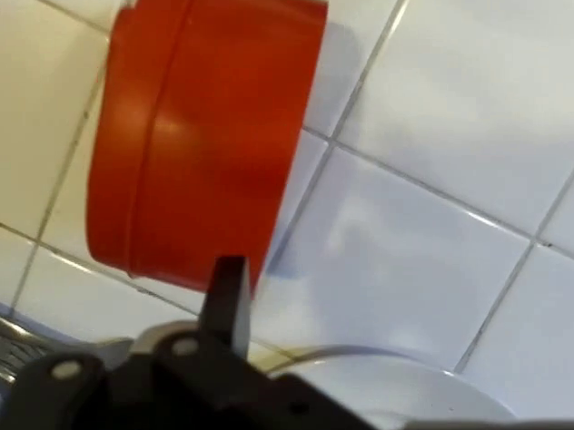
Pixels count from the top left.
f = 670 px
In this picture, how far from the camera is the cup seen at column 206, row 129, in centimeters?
21.4 cm
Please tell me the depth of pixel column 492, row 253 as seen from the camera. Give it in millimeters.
329 mm
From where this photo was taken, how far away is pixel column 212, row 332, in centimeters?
12.5 cm
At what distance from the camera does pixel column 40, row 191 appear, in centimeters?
33.6 cm
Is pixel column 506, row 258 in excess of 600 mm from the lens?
no
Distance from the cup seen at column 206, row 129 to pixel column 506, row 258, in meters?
0.184 m
